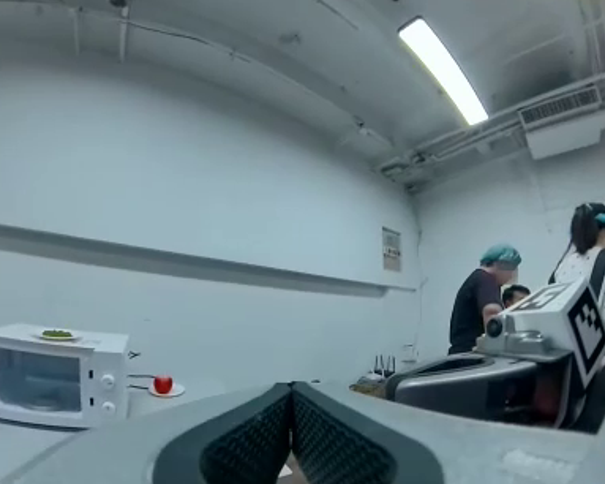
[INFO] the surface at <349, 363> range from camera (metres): 2.46
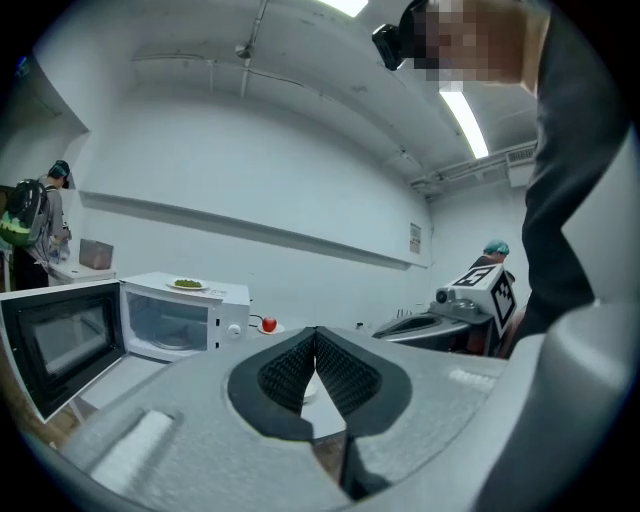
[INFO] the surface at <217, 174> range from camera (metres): 1.24
